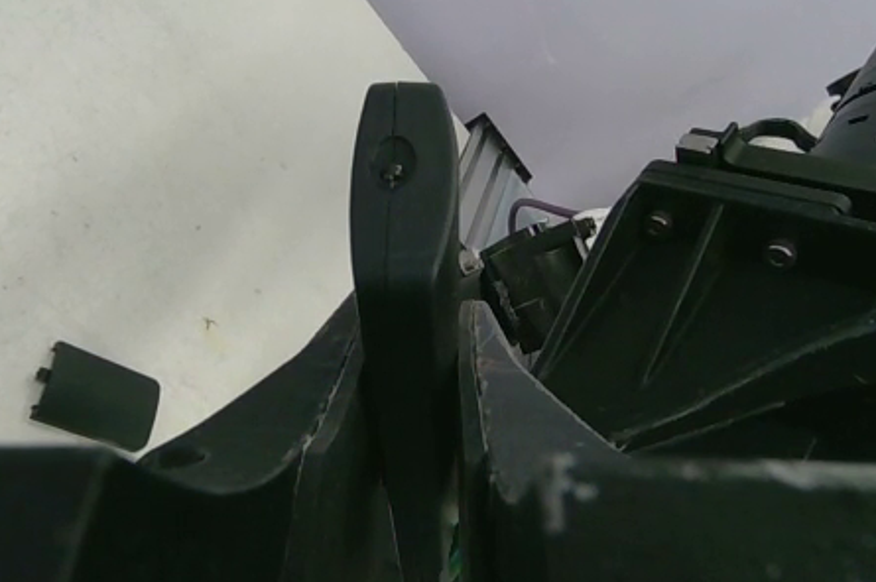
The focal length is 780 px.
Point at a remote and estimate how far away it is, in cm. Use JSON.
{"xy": [406, 236], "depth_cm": 9.1}
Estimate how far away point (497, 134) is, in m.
0.848
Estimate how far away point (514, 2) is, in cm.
76.5
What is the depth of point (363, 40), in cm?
71.8
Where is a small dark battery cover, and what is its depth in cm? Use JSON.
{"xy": [93, 394], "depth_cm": 36.3}
